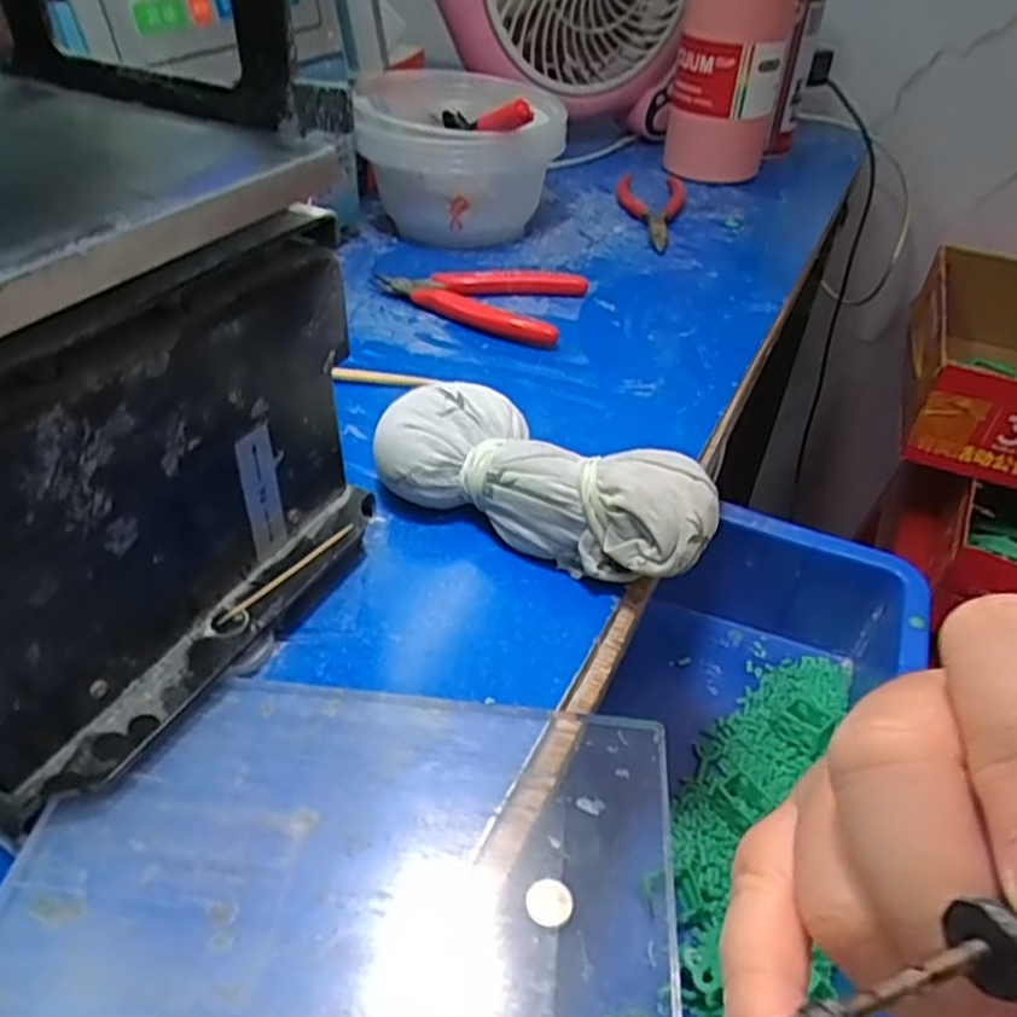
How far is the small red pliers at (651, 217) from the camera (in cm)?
57.9
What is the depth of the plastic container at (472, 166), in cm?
51.7
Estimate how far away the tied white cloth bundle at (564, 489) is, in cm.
30.6
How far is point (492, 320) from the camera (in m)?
0.453
